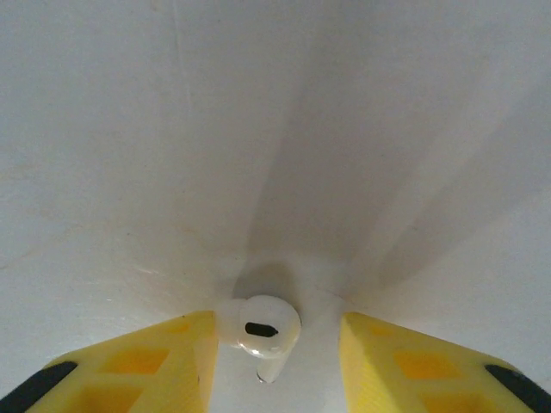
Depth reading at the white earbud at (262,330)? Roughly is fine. About 9 centimetres.
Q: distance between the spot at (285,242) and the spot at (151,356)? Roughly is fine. About 4 centimetres.
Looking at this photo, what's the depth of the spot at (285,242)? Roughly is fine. About 8 centimetres.
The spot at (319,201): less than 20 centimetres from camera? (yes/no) Yes.
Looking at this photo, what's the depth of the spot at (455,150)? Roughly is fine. About 7 centimetres.
